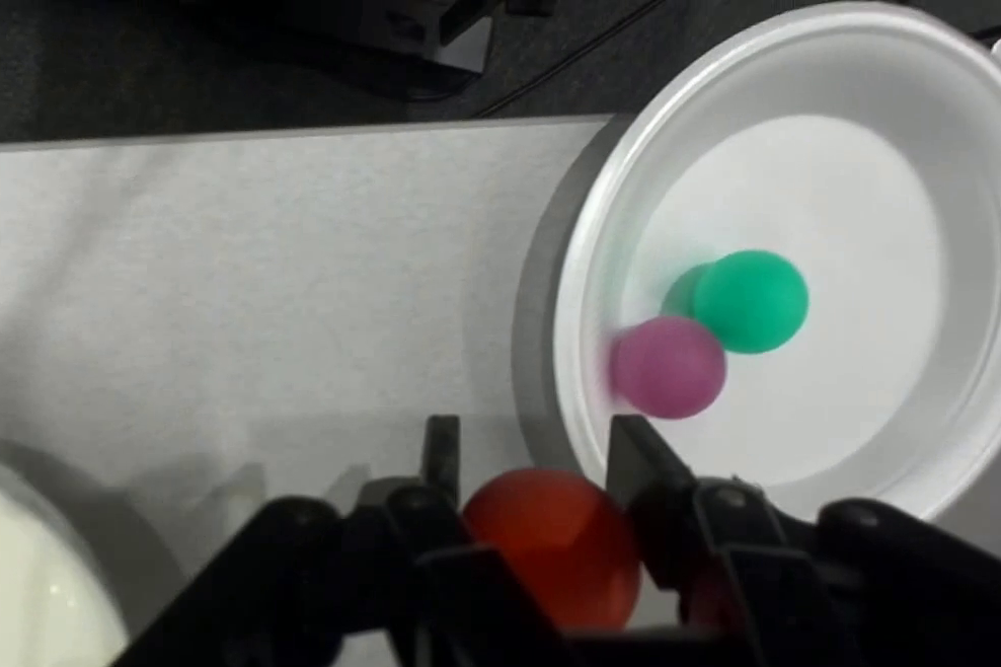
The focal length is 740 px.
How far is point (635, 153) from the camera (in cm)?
26.4
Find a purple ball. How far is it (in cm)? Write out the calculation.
Pixel: (669, 367)
Opposite edges: (606, 368), (726, 368)
Apparent size = 726 - 606 = 120 px
Real size ≈ 4.4 cm
Distance = focal length · real size / apparent size = 740 · 4.4 / 120 = 27.1 cm
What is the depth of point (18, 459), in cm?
26.2
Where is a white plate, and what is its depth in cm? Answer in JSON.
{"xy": [845, 224], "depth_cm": 31.0}
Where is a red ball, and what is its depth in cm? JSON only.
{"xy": [562, 551], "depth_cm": 14.9}
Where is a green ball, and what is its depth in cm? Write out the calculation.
Pixel: (752, 302)
Opposite edges: (714, 263), (790, 336)
Apparent size = √((790 - 714)² + (336 - 263)²) = 105 px
Real size ≈ 3.8 cm
Distance = focal length · real size / apparent size = 740 · 3.8 / 105 = 26.8 cm
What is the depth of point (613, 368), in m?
0.29
